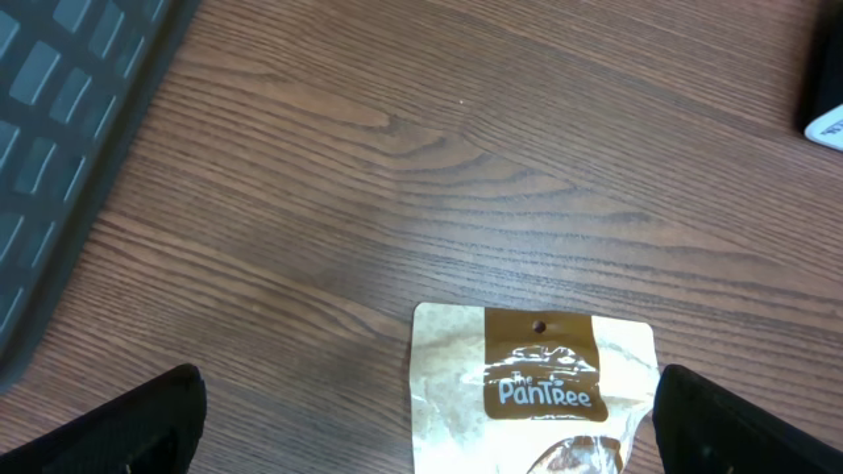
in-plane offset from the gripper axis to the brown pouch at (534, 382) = 6.5 cm to the right / 11.1 cm down
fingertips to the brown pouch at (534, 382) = 17.1 cm
